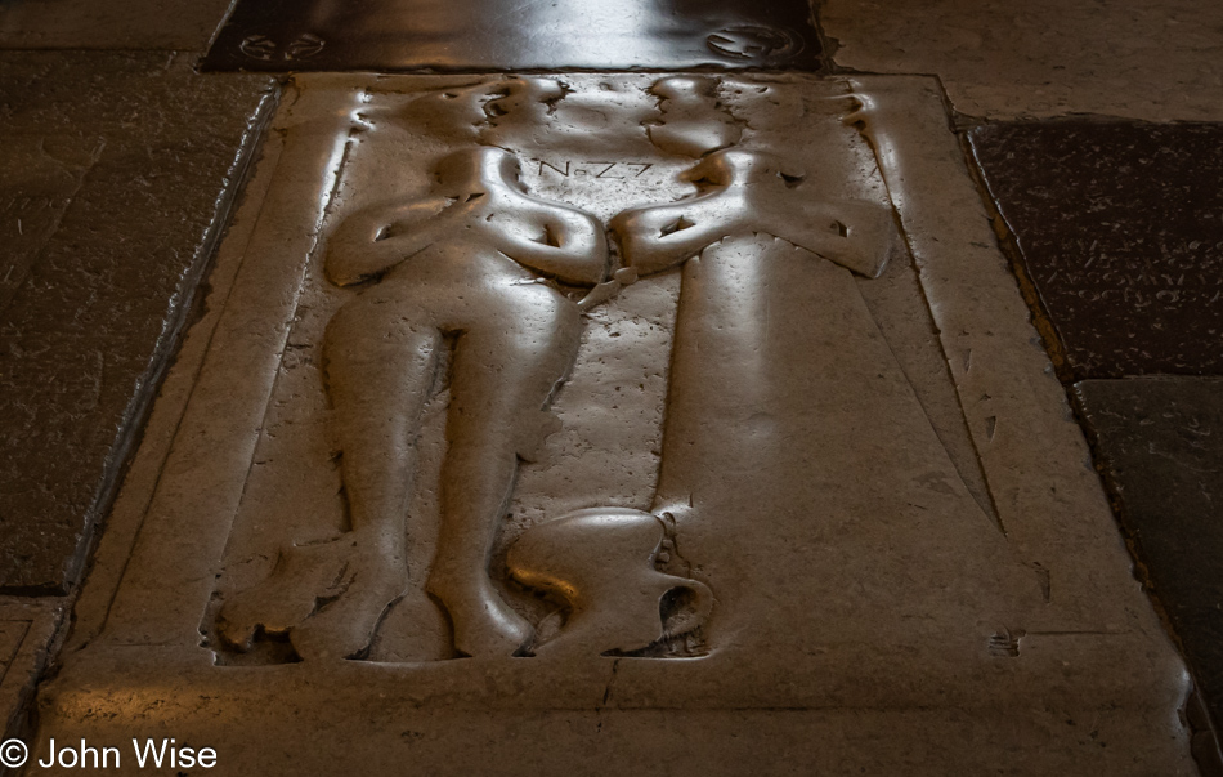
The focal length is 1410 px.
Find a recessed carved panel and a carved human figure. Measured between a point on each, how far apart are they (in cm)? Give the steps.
Recessed carved panel: pixel (599, 385), depth ≈ 206.3 cm
Carved human figure: pixel (493, 387), depth ≈ 201.2 cm
Offset in the image plane ≈ 15.1 cm
Depth offset = 206.3 - 201.2 = 5.1 cm
Total distance = √(offset in the image plane² + depth offset²) = √(15.1² + 5.1²) = 15.9 cm
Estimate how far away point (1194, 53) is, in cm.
293.5
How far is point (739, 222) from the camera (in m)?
2.307
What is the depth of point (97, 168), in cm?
249.2
